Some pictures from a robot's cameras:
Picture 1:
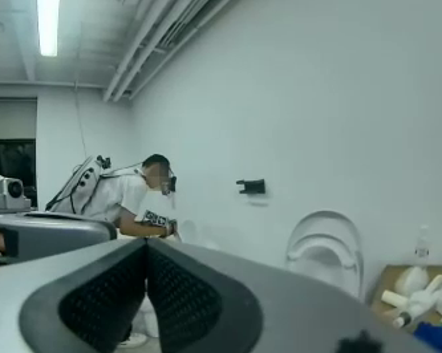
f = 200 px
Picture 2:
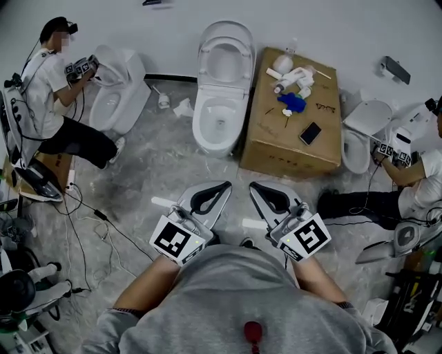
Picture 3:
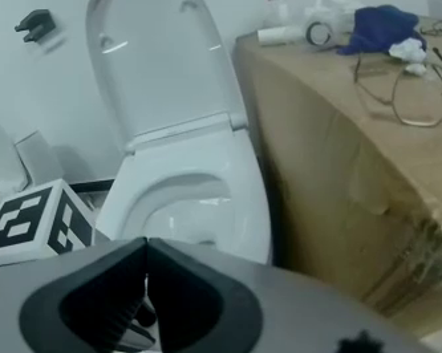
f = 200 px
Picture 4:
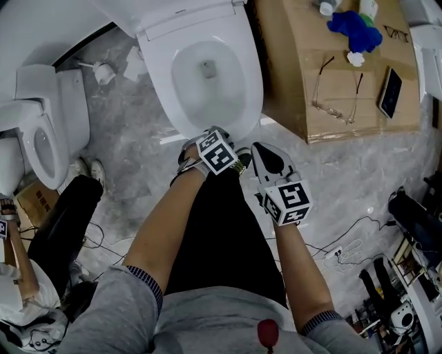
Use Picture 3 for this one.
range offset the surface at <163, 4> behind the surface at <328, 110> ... 0.7ft.
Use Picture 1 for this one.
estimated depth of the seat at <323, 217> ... 3.0ft.
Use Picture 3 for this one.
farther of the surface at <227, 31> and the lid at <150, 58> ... The surface at <227, 31>.
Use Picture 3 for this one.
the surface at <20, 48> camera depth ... 1.8ft.
